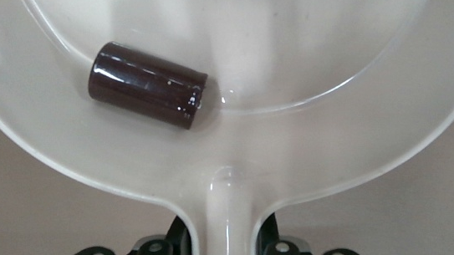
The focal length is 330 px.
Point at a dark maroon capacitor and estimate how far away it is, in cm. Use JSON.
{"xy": [137, 81], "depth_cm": 15.9}
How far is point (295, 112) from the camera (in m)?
0.17
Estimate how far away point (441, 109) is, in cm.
12.5
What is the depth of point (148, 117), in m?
0.17
